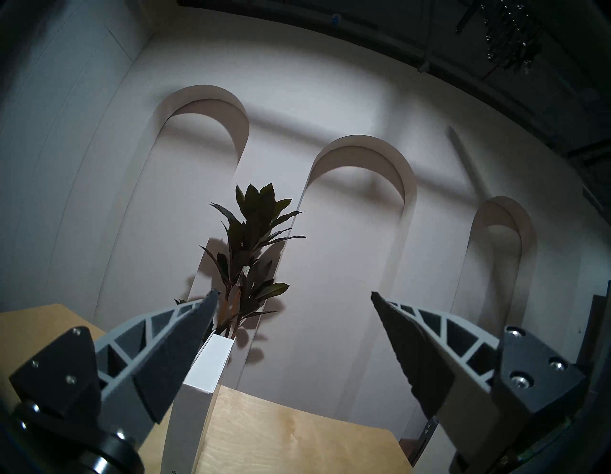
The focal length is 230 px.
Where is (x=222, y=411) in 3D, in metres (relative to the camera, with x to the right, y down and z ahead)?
(-0.196, 0.448, 0.533)

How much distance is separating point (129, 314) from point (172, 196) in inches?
38.34

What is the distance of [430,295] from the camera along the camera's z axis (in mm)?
1572

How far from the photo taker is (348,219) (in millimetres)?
1788

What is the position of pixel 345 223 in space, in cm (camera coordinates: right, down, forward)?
(35.5, -8.9, 178.4)

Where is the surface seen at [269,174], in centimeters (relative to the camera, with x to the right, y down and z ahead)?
(-20.7, -42.1, 158.8)

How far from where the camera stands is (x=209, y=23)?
1663 millimetres

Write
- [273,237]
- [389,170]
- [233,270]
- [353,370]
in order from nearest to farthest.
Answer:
1. [233,270]
2. [273,237]
3. [353,370]
4. [389,170]

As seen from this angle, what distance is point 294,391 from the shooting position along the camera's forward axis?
1652 mm

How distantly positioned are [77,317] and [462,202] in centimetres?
228.0

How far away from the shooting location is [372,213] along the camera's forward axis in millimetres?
1800

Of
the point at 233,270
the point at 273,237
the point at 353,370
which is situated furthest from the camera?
the point at 353,370

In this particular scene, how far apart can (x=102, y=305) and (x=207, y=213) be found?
114.5cm

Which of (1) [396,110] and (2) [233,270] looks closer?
(2) [233,270]

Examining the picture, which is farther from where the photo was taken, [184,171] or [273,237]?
[184,171]

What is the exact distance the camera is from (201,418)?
0.749 feet

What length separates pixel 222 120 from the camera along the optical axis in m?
1.799

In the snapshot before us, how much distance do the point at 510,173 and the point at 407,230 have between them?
1156 mm

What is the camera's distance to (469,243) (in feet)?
5.970

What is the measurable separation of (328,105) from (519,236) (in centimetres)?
208.8

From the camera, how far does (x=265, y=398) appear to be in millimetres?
1639

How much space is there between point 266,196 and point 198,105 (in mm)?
1220

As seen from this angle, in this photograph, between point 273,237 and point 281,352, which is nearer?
point 273,237
